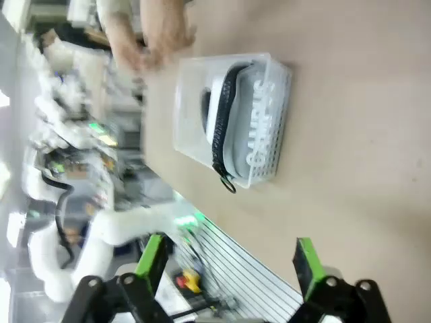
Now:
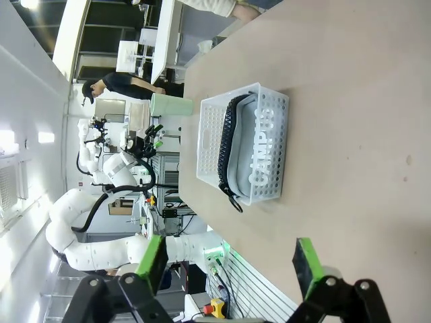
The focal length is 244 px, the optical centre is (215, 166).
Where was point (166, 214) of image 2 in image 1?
[126, 178]
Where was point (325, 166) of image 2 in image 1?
[331, 152]
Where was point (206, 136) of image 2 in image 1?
[186, 104]
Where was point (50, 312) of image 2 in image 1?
[17, 287]
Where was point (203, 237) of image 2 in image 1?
[174, 207]
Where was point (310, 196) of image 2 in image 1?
[311, 181]
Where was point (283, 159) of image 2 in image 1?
[280, 139]
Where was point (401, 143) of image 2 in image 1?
[416, 144]
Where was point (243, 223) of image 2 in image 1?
[230, 201]
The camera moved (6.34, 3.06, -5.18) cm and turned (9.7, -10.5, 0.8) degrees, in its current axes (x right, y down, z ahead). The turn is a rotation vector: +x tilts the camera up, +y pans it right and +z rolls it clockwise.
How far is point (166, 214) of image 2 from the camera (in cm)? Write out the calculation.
In image 1: (126, 178)
Lens distortion: small
Without the rotation = (126, 178) rotated by (-9.7, 10.5, -0.8) degrees = (173, 220)
Shift in x = 173 - 166 = 7 px, too small to triangulate
Depth by eye ≈ 228.4 cm
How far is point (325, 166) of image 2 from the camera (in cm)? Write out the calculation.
In image 1: (331, 152)
Lens distortion: too large to triangulate
Depth by eye ≈ 35.0 cm
